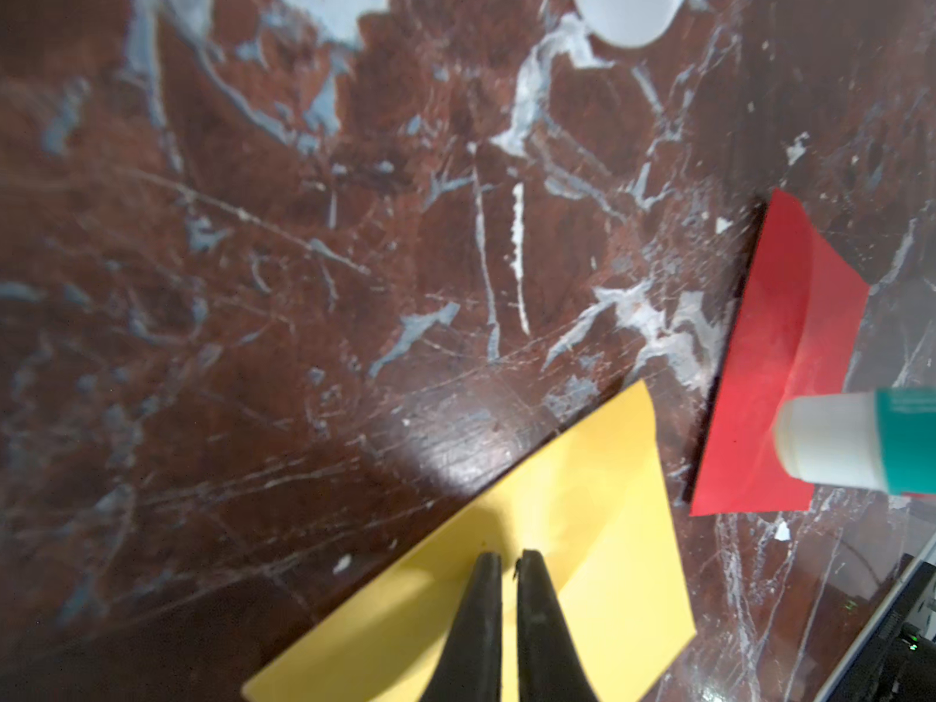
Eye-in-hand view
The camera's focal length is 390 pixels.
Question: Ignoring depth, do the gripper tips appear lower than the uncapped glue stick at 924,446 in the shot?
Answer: yes

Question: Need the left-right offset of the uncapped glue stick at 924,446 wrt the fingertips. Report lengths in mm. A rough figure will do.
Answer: 87 millimeters right

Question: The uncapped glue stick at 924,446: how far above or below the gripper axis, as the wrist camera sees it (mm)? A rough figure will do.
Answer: 34 millimeters up

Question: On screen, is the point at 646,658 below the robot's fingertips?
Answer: yes

